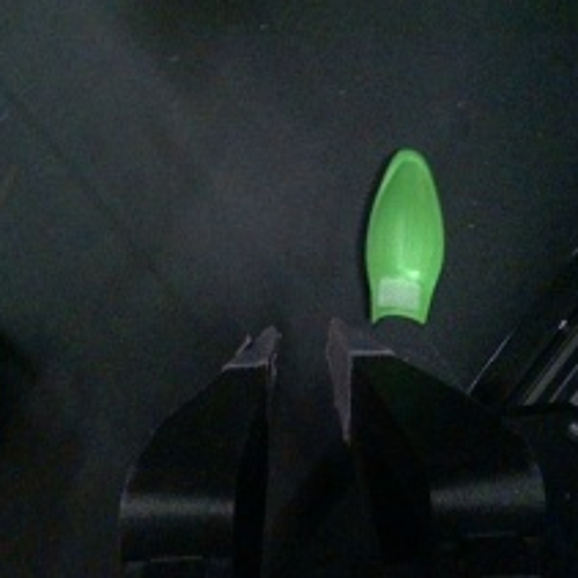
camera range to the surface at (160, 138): 18 cm
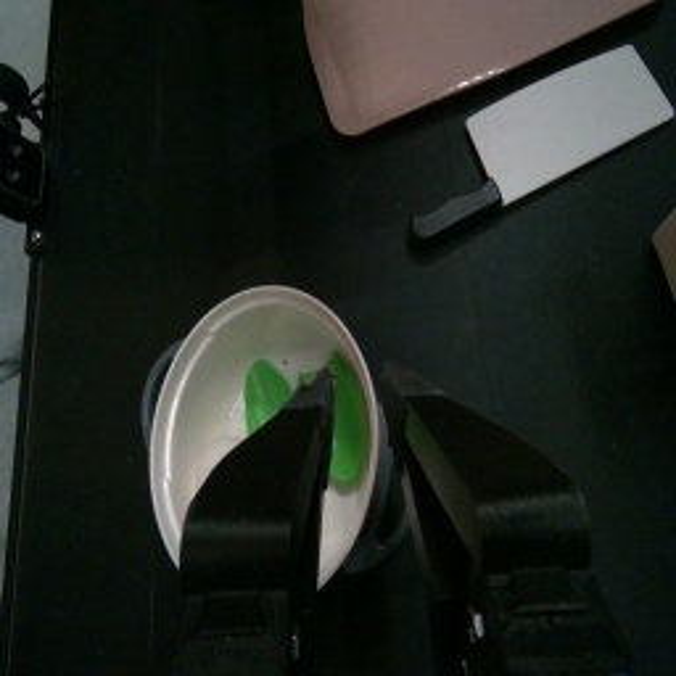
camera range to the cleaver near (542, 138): 26 cm
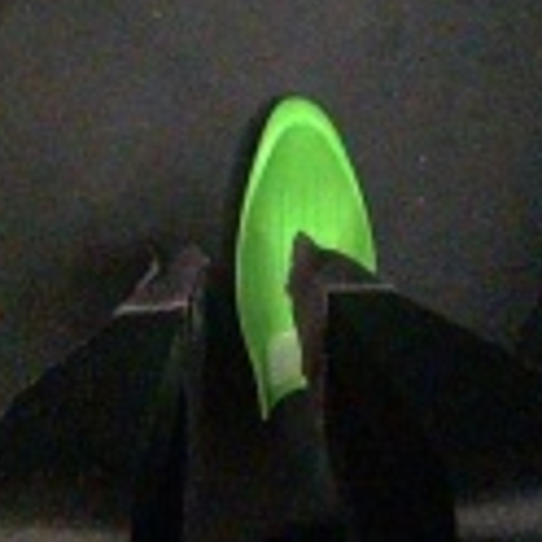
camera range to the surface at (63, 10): 14 cm
